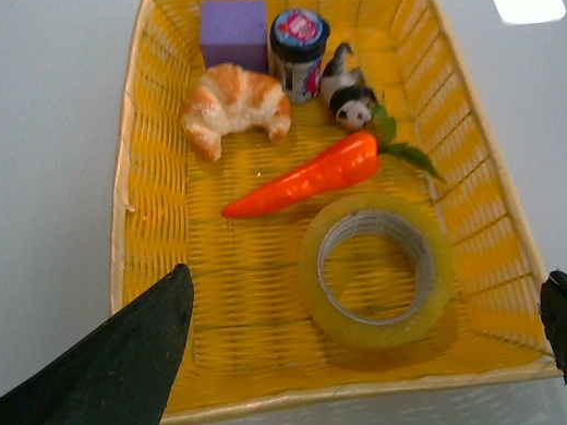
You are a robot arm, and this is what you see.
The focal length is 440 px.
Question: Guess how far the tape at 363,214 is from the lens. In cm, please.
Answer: about 31.8 centimeters

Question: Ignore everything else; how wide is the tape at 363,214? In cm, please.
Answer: about 10.6 centimeters

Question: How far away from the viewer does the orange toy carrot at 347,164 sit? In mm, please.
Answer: about 353 millimeters

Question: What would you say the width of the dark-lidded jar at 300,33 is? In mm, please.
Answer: about 41 millimeters

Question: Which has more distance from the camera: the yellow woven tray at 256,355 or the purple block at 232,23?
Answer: the purple block

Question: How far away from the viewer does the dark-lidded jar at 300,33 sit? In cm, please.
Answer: about 35.3 centimeters

